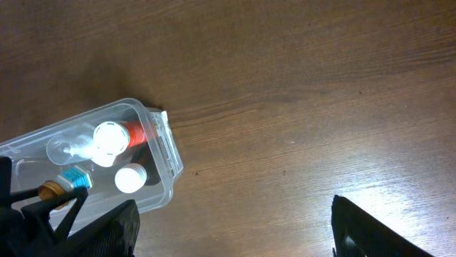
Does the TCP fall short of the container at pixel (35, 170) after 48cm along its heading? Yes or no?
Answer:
no
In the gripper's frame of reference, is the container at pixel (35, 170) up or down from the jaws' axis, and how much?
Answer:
down 15.9cm
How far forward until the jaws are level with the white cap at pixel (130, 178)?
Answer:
about 13.5cm
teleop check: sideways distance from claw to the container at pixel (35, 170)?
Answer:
left 32.7cm
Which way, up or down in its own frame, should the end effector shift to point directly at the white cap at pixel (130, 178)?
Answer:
down
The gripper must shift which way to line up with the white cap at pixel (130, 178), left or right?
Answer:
left
